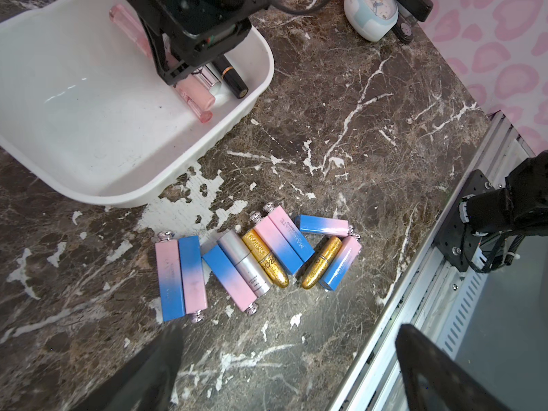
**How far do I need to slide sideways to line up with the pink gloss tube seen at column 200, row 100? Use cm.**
10.6 centimeters to the left

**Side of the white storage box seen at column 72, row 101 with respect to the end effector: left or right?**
left

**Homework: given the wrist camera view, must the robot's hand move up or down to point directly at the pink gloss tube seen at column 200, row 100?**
up

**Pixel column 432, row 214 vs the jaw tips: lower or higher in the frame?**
higher

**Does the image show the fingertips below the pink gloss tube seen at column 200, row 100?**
yes

